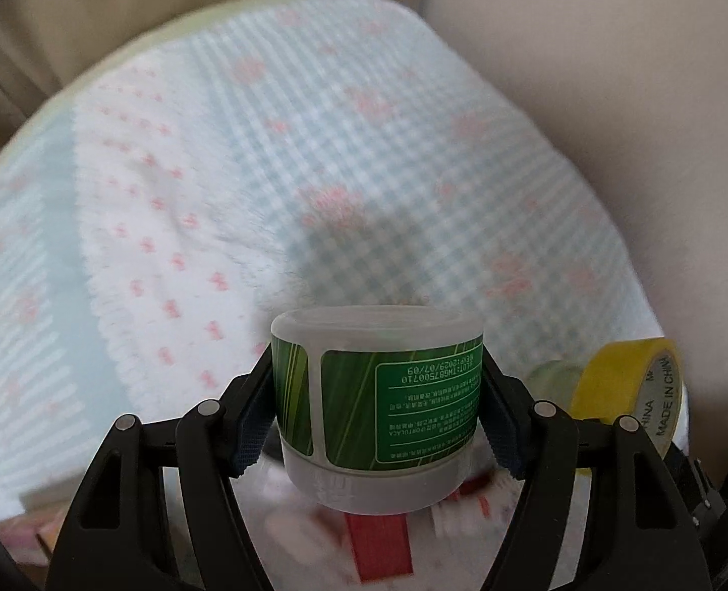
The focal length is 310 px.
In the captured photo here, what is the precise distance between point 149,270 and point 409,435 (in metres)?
0.228

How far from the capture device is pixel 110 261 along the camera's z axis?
0.197m

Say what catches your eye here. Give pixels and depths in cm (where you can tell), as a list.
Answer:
- checked cloth (403, 161): 25.0 cm
- blurred red box (381, 545)
- green-labelled jar (378, 404): 7.6 cm

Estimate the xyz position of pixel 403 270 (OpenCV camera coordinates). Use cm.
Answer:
(3.0, -1.9, 23.5)

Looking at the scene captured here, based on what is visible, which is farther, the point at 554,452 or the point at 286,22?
the point at 286,22

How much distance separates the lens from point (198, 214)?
8.50 inches

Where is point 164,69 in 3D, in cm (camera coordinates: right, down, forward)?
(-23.3, -24.9, 22.7)

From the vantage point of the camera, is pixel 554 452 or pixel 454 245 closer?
pixel 554 452

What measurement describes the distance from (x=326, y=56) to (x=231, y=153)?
15.6cm

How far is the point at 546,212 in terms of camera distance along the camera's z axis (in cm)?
26.8

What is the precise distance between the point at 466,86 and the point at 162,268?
360 mm

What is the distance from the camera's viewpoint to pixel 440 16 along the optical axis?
399 millimetres

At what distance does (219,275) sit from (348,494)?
18.3 cm

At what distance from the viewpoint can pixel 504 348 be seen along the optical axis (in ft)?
0.778

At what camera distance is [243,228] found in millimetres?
220

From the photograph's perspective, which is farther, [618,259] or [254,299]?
[618,259]

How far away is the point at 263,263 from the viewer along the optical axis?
22.0cm

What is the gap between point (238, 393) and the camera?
88 mm
